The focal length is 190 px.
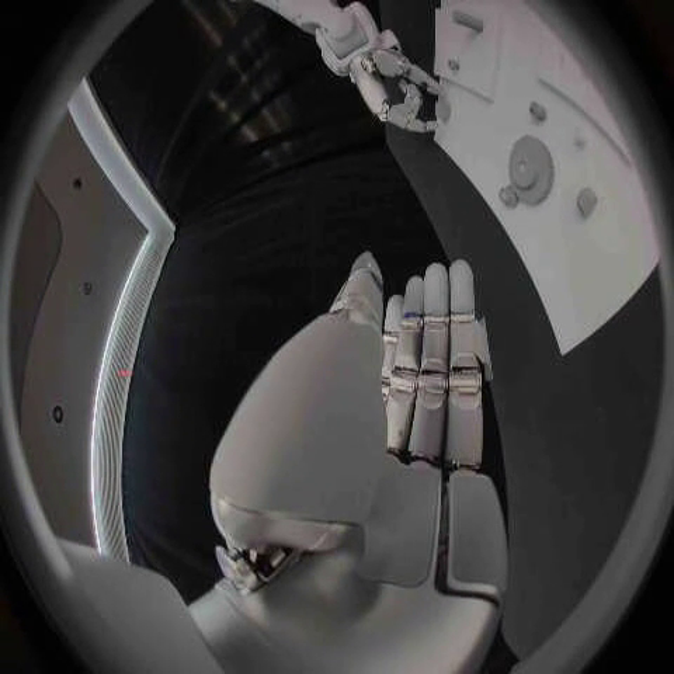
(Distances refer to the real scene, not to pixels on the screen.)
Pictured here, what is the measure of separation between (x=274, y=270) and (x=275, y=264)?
2.9 cm

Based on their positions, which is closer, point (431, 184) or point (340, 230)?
point (431, 184)

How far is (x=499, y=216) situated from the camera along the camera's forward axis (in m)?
0.197

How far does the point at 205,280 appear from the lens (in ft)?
3.138

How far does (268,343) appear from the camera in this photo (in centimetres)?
75.9

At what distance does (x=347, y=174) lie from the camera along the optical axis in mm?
1097

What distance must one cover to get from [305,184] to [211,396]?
1146 millimetres

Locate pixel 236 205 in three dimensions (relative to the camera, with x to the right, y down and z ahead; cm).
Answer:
(-75.4, -76.8, 116.8)

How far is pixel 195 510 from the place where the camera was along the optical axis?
54.9 cm

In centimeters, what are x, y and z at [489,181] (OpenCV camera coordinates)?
(22.4, -18.5, 19.8)

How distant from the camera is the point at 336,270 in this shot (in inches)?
32.84

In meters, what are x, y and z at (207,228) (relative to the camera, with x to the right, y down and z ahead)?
(-0.986, -0.646, 1.146)

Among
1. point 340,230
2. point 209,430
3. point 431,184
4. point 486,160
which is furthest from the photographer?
point 340,230

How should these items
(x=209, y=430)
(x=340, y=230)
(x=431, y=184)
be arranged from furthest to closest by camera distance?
1. (x=340, y=230)
2. (x=209, y=430)
3. (x=431, y=184)

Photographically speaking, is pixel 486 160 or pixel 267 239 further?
pixel 267 239

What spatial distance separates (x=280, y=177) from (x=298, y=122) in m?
0.358

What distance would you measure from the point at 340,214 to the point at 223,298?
714 millimetres

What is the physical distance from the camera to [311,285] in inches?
32.43

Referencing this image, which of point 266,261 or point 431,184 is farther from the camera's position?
point 266,261

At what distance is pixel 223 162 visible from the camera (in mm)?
1065

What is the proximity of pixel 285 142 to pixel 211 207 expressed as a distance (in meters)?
0.732

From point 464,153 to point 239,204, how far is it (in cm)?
142.8

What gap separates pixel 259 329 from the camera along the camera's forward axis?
789 mm
